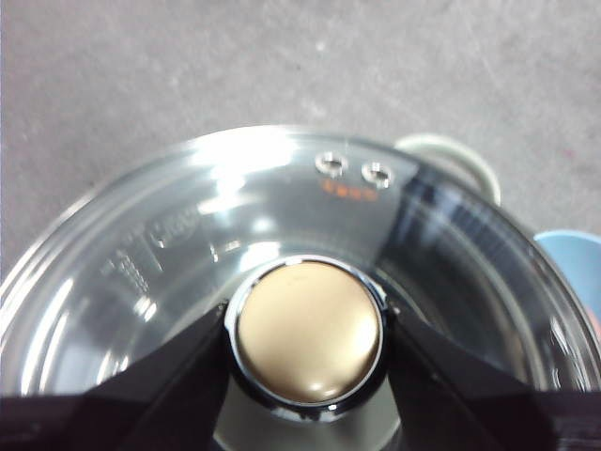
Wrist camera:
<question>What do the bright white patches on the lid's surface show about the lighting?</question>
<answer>They are glare from light reflecting off the shiny surface.</answer>
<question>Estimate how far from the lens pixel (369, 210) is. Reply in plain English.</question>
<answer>Relative to the camera, pixel (369, 210) sits at a depth of 8.8 inches.</answer>
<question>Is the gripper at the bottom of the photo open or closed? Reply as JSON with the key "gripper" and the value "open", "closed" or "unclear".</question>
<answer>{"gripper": "unclear"}</answer>
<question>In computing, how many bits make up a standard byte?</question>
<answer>A standard byte is made up of eight bits.</answer>
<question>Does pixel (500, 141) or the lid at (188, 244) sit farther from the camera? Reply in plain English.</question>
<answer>As for pixel (500, 141) and the lid at (188, 244), the farther away is pixel (500, 141).</answer>
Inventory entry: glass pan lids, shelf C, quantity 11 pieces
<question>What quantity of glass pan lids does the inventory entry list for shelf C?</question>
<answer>The entry lists 11 pieces.</answer>
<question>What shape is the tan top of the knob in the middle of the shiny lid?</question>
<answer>The tan top of the knob is round.</answer>
